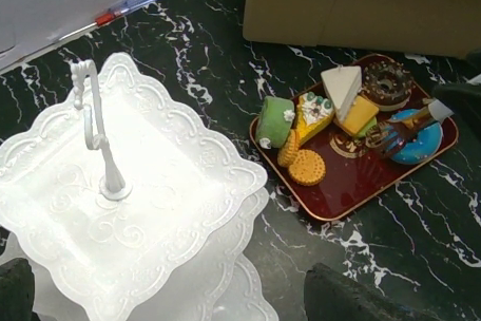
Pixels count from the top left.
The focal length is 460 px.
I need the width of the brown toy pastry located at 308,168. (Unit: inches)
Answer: 1.6 inches
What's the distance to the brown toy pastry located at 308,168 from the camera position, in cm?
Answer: 57.3 centimeters
